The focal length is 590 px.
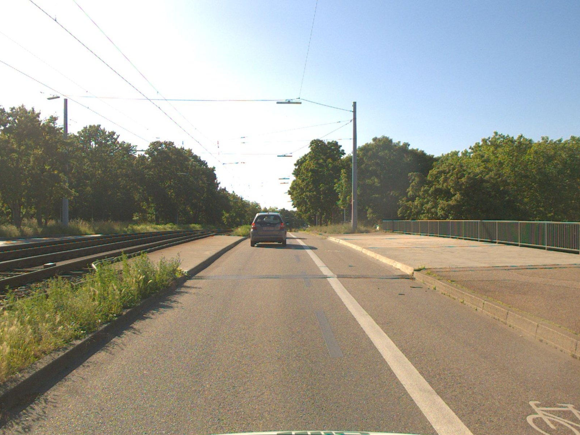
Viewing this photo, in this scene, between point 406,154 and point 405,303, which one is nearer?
point 405,303

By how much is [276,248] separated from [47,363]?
19.5 meters

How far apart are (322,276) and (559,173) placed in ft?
172

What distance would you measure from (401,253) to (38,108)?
31.5 m

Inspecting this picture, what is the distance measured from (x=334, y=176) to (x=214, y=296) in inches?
2304

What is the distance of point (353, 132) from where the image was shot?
169ft

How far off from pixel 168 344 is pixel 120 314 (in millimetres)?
1390

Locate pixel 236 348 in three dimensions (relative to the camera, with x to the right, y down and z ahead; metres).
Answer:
(-0.61, 1.43, 6.70)

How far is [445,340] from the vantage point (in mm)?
7228

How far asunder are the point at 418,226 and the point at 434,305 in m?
30.4

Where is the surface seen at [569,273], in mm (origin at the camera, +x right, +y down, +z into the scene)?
(6237, 1185, 13039)

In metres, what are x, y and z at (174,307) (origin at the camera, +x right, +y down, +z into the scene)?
(-1.86, 1.38, 9.49)

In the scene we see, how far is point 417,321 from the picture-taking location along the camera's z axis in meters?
8.50

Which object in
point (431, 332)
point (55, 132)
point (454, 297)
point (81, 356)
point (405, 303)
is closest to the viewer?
point (81, 356)

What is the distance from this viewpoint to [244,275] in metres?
14.2

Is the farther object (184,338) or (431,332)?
(431,332)

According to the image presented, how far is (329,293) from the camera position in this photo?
11220mm

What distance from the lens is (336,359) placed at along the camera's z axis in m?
6.18

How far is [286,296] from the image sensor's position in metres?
10.7

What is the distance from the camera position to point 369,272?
15.1 meters

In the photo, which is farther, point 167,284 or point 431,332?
point 167,284

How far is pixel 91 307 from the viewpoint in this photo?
746 centimetres

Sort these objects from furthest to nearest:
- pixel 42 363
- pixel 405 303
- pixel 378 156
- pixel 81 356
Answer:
pixel 378 156, pixel 405 303, pixel 81 356, pixel 42 363
